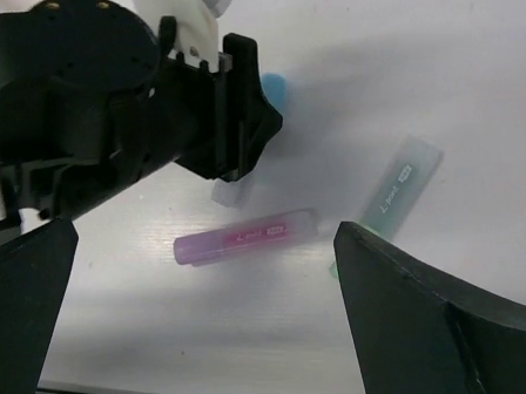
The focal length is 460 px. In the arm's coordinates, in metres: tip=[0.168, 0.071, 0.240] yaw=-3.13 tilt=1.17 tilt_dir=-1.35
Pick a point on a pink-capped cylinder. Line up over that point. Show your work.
Pink-capped cylinder: at (292, 228)
Going straight down, the gripper lands at: (348, 264)
Offset right in the image ≈ -0.041 m
Offset up in the image ≈ 0.029 m
Image right, in the arm's axes = (cos(yaw), sin(yaw)) = (cos(-3.13), sin(-3.13)) = (-1.000, -0.012)
Image up, in the arm's axes = (-sin(yaw), cos(yaw)) = (0.012, -1.000)
Move = offset right · image right + offset up · image up = -0.041 · (-1.000, -0.012) + 0.029 · (0.012, -1.000) = (0.041, -0.029) m
Goal = tip + move = (0.168, 0.071) + (0.041, -0.029) = (0.209, 0.042) m
Length of the move = √(0.041² + (-0.029)²) = 0.050 m
Lined up already (within 0.02 m)? 0.050 ≥ 0.02, so no
